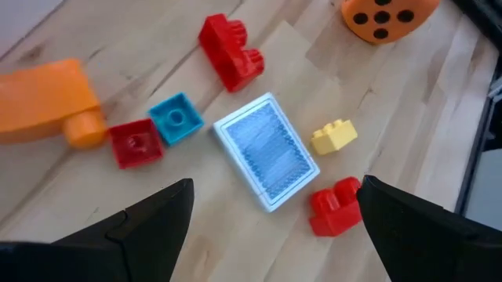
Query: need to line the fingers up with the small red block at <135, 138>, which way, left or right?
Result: left
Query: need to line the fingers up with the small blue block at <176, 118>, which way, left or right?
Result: left
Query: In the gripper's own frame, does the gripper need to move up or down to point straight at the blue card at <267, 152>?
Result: down
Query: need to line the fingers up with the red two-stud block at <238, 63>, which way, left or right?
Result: left
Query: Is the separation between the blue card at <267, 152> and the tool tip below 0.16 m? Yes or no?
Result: yes
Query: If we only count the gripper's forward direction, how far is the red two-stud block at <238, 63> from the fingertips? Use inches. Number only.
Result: 5.2
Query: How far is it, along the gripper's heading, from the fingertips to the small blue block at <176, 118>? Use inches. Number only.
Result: 4.0
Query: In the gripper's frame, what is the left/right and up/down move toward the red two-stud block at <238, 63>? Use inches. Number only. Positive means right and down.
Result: (-0.9, -1.8)
